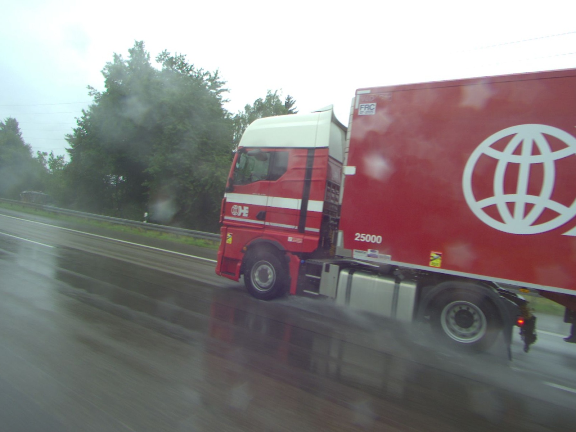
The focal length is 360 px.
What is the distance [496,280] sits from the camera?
5078mm

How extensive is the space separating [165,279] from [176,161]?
71.4 feet

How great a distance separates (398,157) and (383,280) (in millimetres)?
1959

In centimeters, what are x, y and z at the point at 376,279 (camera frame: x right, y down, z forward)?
(147, 103, 596)

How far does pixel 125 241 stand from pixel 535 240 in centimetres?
1462

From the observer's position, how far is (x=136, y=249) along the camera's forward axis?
42.1 feet

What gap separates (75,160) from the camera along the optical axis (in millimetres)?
35127

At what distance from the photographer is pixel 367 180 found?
7128mm

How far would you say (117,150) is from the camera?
31105 millimetres

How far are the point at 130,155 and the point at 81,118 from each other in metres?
4.43

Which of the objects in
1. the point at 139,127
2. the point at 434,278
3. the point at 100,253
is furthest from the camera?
the point at 139,127

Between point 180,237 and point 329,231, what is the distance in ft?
59.3

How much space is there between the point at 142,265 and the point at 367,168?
631 cm

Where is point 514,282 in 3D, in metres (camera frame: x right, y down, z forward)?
(3.12, 0.88, 4.97)

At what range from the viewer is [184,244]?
18.1 meters

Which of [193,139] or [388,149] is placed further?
[193,139]

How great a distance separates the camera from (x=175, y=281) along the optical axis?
7724 mm

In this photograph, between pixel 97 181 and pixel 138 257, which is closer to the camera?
pixel 138 257

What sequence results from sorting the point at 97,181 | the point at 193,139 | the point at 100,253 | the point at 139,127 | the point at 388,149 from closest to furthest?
the point at 388,149 < the point at 100,253 < the point at 193,139 < the point at 139,127 < the point at 97,181

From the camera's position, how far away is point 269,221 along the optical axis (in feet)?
23.5

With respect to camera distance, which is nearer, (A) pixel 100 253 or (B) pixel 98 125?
(A) pixel 100 253

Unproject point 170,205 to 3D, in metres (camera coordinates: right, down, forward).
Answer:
(-10.16, -0.86, 30.51)

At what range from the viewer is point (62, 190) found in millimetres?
40568
